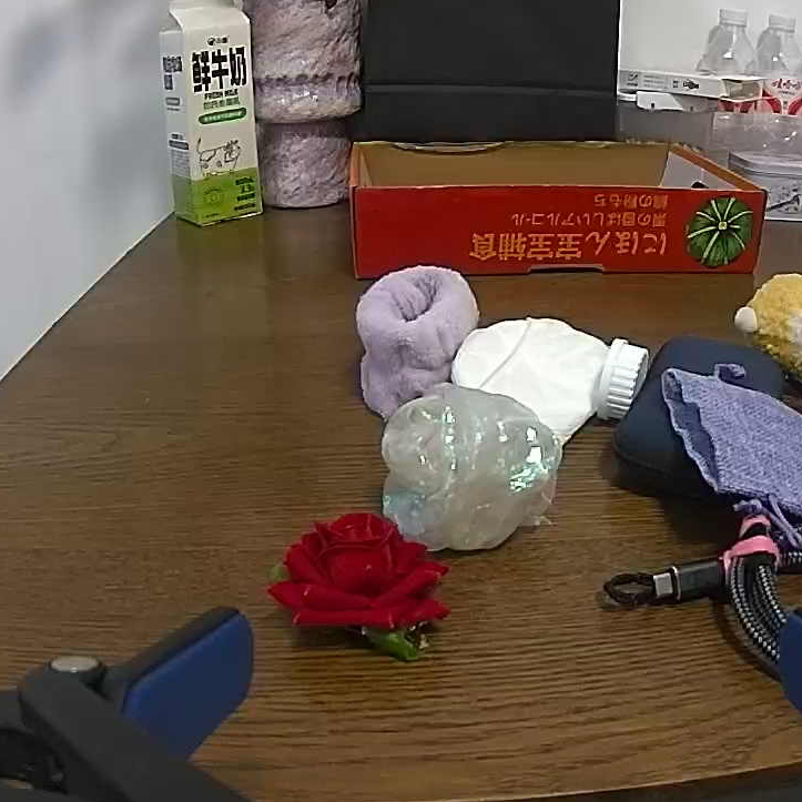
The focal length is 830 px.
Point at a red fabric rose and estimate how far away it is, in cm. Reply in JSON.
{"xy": [353, 569], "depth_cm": 26.2}
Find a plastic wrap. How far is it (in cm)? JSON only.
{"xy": [469, 458], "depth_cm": 29.8}
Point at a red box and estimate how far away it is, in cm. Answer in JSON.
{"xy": [513, 203], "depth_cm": 60.0}
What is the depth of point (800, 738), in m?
0.239
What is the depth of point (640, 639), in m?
0.281
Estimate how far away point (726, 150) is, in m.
0.894
